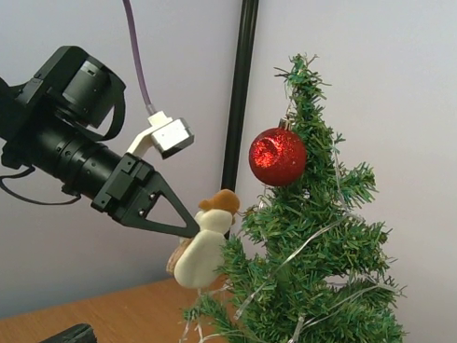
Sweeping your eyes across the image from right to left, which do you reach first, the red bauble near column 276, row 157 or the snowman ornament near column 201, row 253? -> the red bauble
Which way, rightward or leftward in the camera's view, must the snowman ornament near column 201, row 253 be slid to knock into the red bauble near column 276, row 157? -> rightward
